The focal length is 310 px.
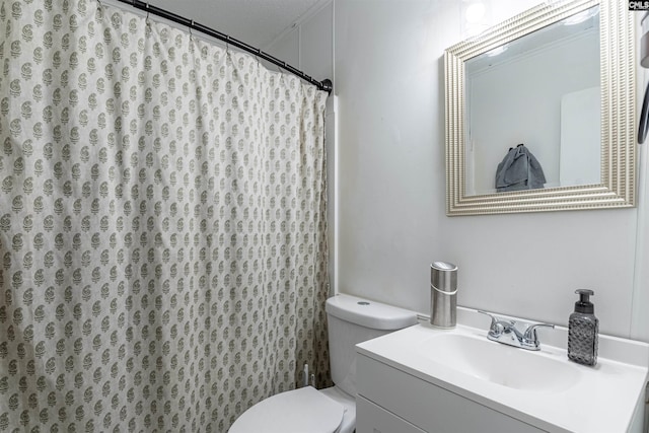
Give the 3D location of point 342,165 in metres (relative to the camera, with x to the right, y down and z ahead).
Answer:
(0.10, -0.28, 1.72)

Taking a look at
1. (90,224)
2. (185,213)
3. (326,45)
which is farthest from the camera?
(326,45)

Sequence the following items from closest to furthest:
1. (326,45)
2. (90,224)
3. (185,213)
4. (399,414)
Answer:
1. (399,414)
2. (90,224)
3. (185,213)
4. (326,45)

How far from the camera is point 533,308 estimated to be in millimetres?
973

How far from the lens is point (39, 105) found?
0.98 meters

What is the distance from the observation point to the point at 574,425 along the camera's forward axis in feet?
1.85

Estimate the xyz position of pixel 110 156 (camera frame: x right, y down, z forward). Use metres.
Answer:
(-0.76, -0.21, 1.10)

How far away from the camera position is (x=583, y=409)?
621 mm

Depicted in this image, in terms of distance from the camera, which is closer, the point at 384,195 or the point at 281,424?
the point at 281,424

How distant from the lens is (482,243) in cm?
111

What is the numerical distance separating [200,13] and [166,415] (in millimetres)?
2144

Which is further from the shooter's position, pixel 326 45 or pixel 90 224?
pixel 326 45

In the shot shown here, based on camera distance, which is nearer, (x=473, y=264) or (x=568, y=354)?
(x=568, y=354)

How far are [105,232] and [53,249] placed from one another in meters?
0.15

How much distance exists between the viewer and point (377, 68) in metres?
1.49

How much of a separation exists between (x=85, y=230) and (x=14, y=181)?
234 millimetres

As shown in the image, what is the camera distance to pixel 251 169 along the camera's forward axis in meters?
1.45

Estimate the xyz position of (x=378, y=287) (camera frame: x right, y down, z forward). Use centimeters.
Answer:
(26, 34, 148)

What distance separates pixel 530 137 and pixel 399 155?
0.52 m

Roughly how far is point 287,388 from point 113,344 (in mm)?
838

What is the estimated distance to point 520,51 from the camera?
1026mm

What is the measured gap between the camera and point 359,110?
160 centimetres

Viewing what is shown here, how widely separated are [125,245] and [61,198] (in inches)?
9.7
